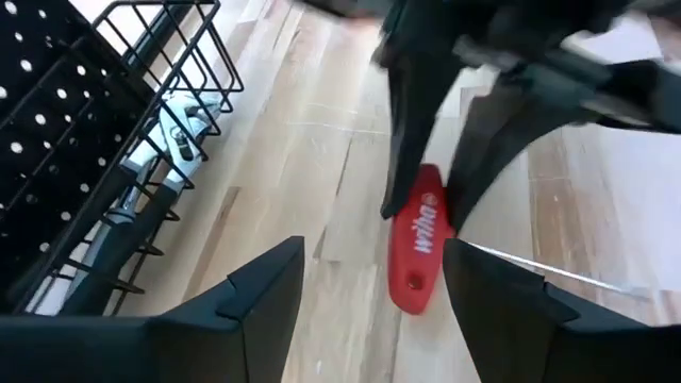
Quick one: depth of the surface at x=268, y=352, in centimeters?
7.2 centimeters.
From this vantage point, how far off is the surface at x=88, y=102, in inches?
10.7 inches.
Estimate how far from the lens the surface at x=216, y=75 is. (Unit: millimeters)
372 millimeters.
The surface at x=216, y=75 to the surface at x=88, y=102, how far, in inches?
5.2 inches.
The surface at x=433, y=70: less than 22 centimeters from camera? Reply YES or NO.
YES.
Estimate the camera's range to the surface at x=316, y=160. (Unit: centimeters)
27.3 centimeters.
